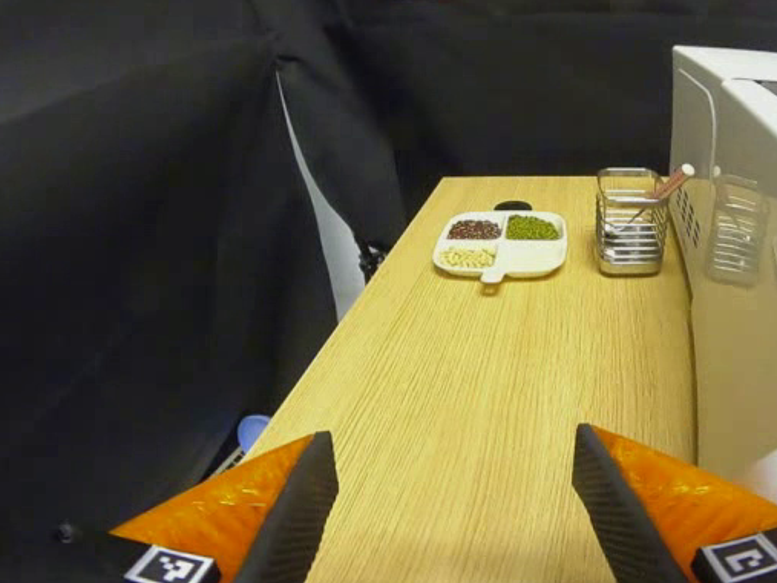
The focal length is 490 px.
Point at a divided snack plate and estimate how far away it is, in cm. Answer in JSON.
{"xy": [523, 256], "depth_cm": 57.3}
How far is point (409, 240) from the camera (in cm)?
67.7
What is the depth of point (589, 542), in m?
0.243
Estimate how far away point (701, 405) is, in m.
0.309
